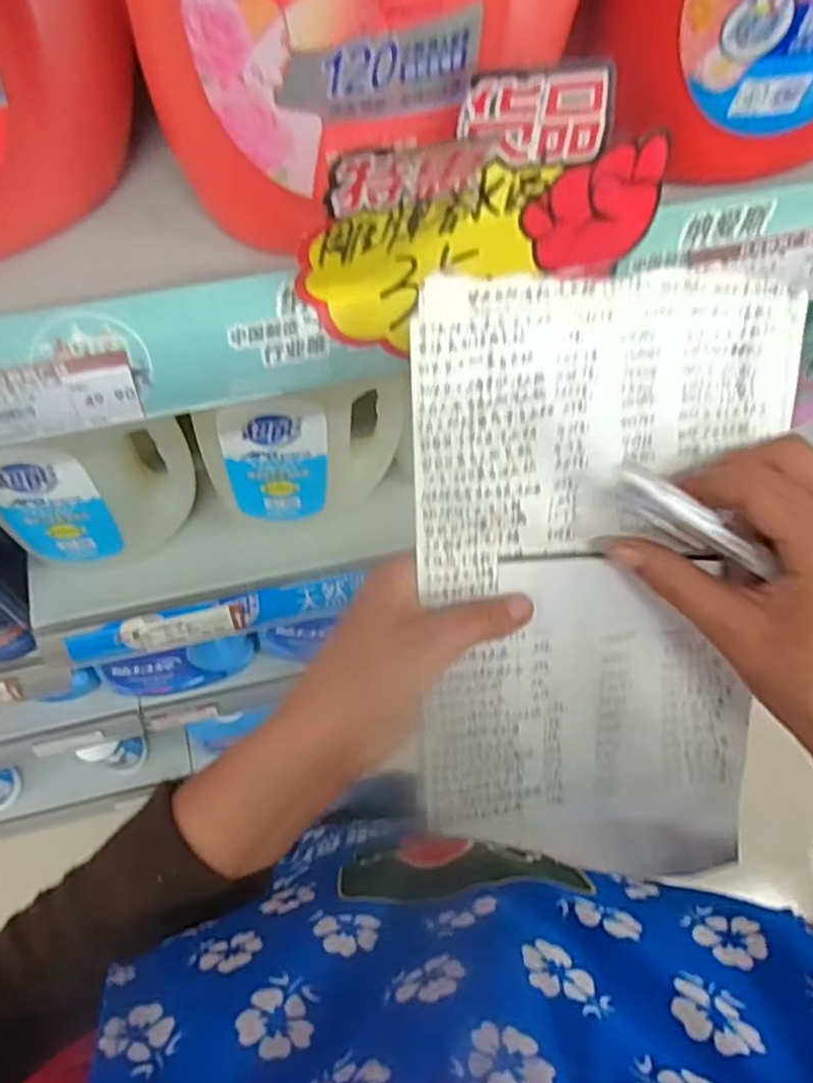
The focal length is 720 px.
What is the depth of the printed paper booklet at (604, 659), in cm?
32.6
